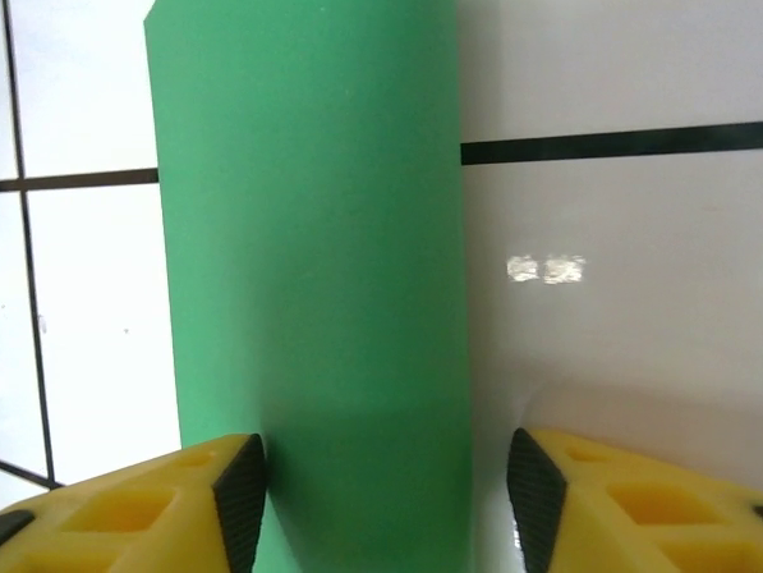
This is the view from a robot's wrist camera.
**Do I correct left or right to get aligned with the paper @ x=307, y=253? Tell me briefly.**
The paper @ x=307, y=253? left.

**please estimate depth for the paper @ x=307, y=253
Answer in meters. Tell me briefly.**
0.081 meters or so.

